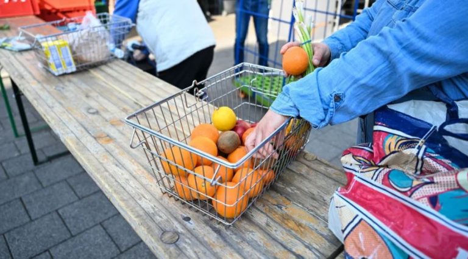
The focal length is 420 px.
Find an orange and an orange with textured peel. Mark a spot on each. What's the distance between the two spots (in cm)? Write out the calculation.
Orange: pixel (230, 200), depth ≈ 90.2 cm
Orange with textured peel: pixel (295, 61), depth ≈ 103.8 cm
Gap in the image plane ≈ 36.1 cm
Depth gap = 103.8 - 90.2 = 13.6 cm
Distance = √(gap in the image plane² + depth gap²) = √(36.1² + 13.6²) = 38.6 cm
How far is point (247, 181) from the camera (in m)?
0.940
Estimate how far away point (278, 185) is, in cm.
108.1
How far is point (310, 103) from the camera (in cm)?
87.9
